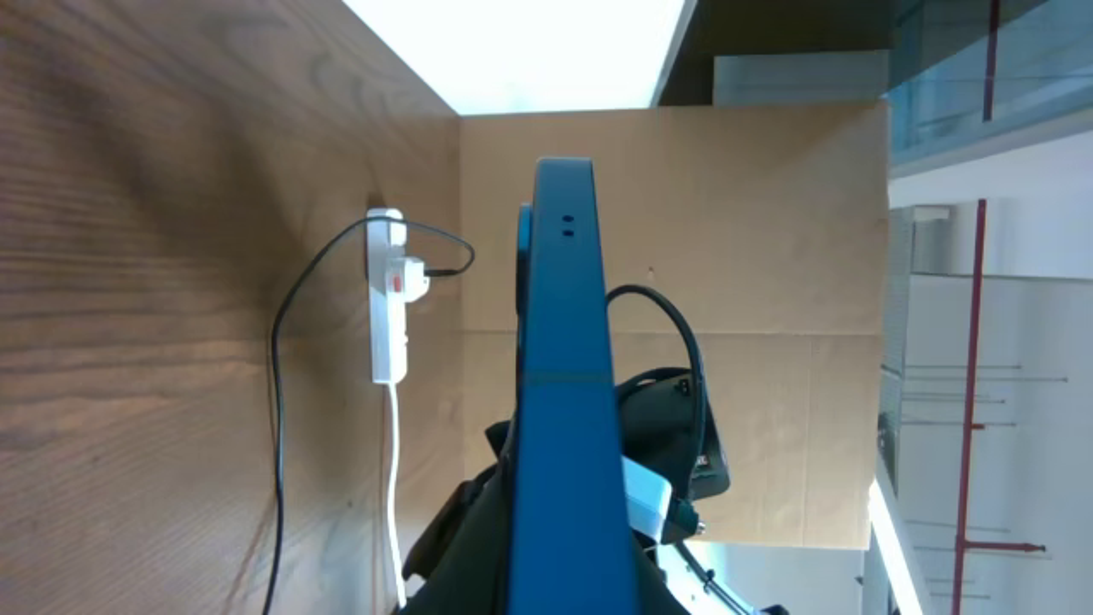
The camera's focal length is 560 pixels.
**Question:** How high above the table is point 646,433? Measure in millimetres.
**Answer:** Measured up from the table, point 646,433 is at 290 mm.

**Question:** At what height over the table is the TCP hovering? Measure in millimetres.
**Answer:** The tool tip's height over the table is 256 mm.

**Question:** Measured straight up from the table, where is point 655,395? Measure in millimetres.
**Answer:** Measured up from the table, point 655,395 is at 296 mm.

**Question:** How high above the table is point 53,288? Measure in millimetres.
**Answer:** Relative to the table, the height of point 53,288 is 0 mm.

